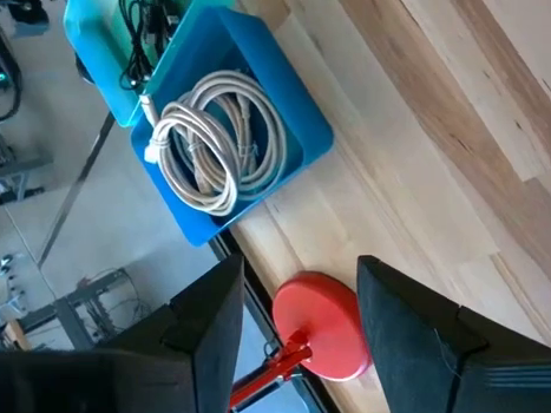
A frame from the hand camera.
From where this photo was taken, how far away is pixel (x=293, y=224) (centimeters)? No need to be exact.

49 cm.

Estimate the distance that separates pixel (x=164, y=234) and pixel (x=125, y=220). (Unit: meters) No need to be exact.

0.47 m.

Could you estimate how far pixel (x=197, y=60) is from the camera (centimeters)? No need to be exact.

45 cm.

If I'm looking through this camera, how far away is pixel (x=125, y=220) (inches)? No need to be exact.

108 in.

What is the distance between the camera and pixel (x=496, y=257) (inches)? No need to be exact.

13 in.

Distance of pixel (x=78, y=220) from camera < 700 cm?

Yes.

